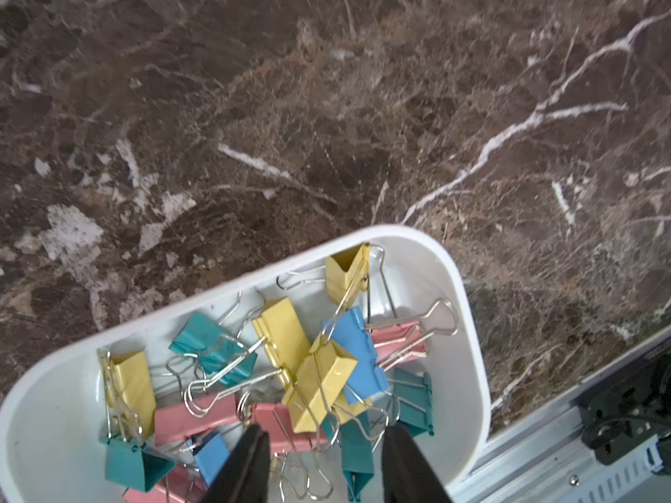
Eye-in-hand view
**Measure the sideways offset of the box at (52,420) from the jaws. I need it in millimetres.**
Left: 145 millimetres

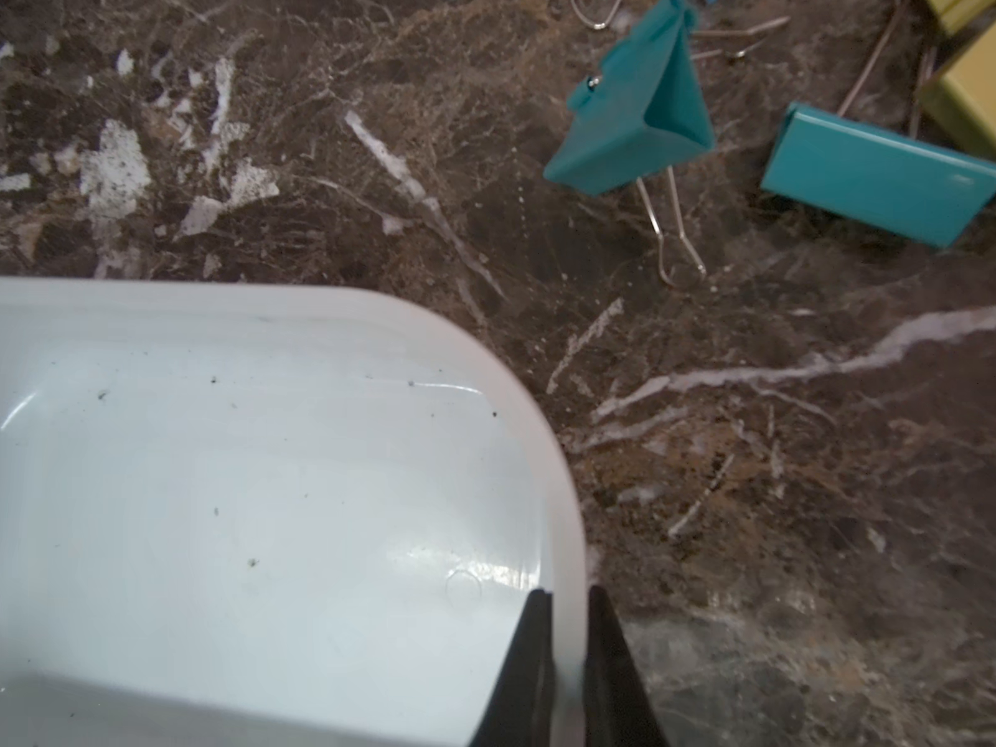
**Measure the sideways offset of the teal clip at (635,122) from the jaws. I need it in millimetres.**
Right: 15 millimetres

